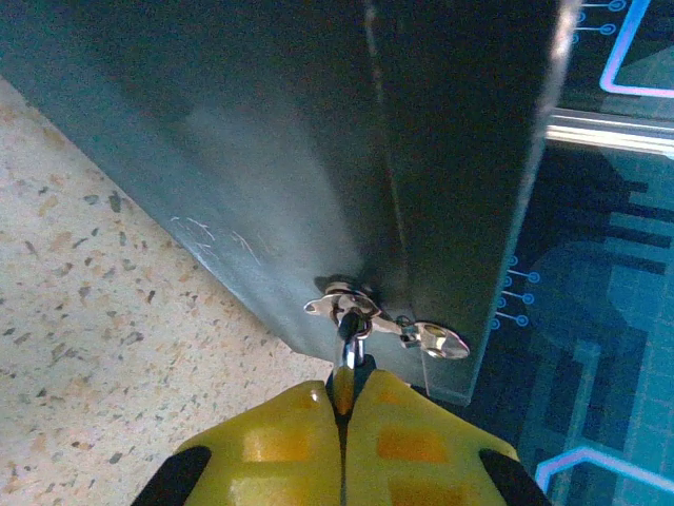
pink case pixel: no pink case in this image
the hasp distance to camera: 9.9 cm
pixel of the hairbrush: not found
